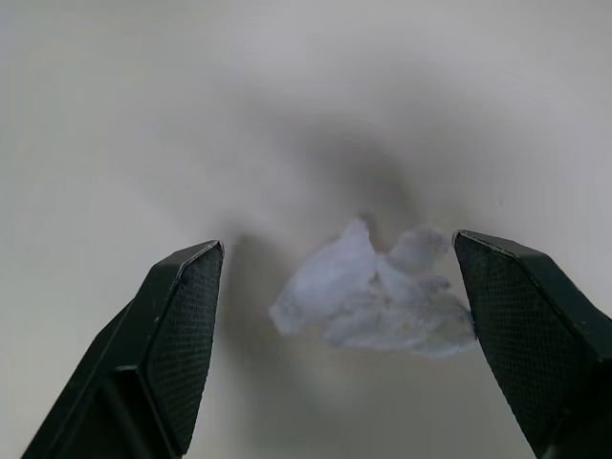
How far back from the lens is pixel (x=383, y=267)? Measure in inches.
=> about 4.5 inches
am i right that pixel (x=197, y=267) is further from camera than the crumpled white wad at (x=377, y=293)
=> no
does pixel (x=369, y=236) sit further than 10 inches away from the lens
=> no
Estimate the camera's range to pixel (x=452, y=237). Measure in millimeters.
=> about 115 millimeters
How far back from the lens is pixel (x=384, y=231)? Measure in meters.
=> about 0.120 meters
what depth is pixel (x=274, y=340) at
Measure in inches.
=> about 4.3 inches
